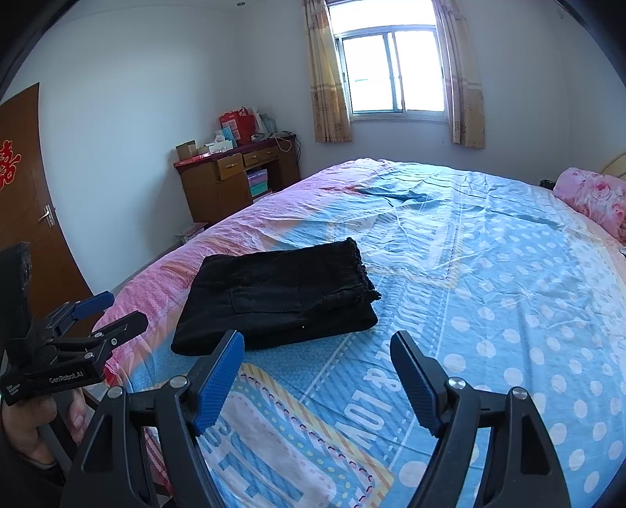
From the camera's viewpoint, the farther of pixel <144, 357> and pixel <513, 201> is pixel <513, 201>.
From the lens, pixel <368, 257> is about 474 millimeters away.
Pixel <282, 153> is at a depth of 2229 millimeters.
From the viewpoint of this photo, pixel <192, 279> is 462 millimeters away.
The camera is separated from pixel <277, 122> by 2349 millimeters.
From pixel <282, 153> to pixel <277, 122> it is 520 millimeters.
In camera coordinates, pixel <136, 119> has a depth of 1293 millimeters.
